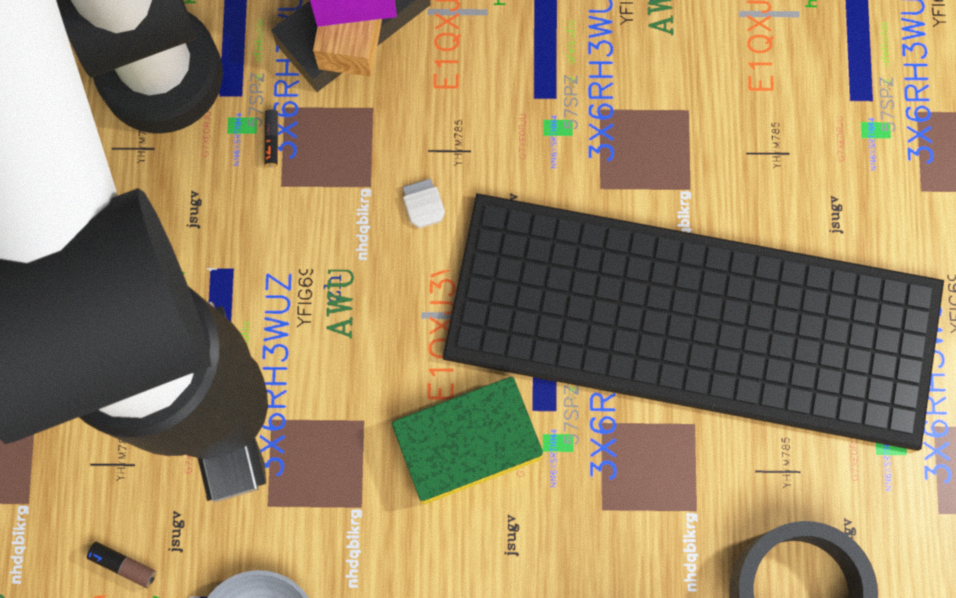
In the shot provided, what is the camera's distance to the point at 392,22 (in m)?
1.226

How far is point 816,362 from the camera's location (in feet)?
3.821

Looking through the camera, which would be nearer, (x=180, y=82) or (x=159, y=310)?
(x=159, y=310)

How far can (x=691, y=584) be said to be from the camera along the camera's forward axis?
1.146 metres

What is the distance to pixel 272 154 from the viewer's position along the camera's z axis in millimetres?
1214

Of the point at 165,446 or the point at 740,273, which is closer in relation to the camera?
the point at 165,446

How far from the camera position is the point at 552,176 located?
1217 mm

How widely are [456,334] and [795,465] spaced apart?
0.879 ft

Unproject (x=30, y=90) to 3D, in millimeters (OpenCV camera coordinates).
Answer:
(-162, -76, 571)

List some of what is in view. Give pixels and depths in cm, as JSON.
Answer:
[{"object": "keyboard", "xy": [696, 321], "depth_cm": 117.3}, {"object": "battery", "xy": [271, 137], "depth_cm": 121.6}]

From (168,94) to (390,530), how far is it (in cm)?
37.0

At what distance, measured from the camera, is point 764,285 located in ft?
3.866

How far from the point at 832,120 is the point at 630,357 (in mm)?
250

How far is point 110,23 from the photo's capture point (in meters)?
1.066

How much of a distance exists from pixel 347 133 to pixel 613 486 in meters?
0.341

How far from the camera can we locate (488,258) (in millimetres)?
1186

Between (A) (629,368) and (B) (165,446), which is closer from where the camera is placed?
(B) (165,446)

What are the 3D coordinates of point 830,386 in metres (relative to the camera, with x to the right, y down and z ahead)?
(0.259, 0.064, 1.160)
